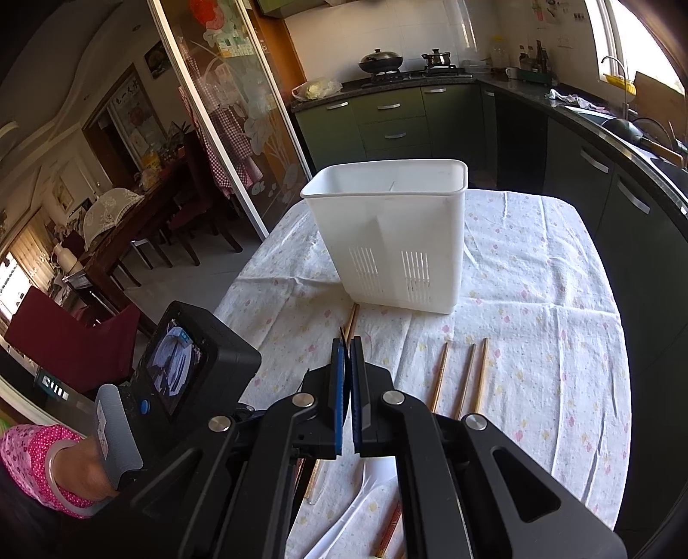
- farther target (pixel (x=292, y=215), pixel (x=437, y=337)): pixel (x=292, y=215)
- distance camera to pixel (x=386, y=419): 7.3 cm
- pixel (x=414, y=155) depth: 167.0 cm
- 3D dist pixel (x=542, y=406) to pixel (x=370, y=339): 20.2 cm
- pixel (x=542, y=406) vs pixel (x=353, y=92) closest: pixel (x=542, y=406)
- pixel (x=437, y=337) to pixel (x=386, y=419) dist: 21.1 cm
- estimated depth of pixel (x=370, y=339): 29.1 cm
